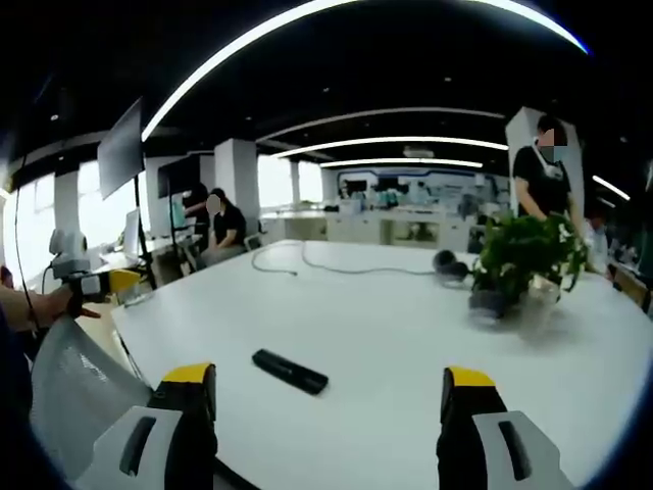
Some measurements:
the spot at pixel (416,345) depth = 14.9 in
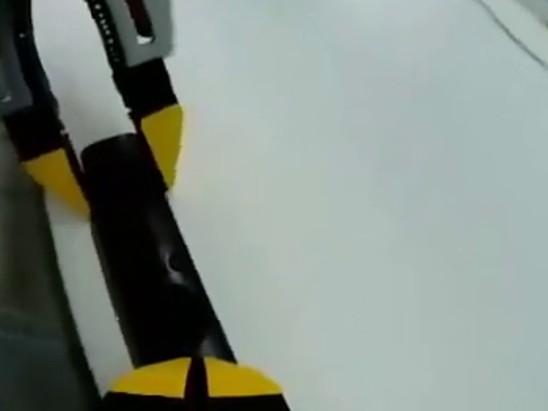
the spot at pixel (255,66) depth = 9.3 in
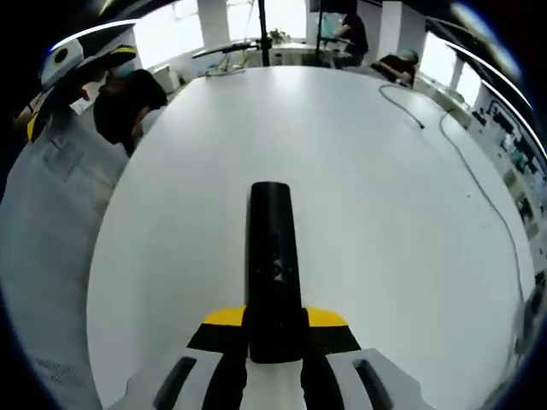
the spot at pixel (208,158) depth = 8.6 in
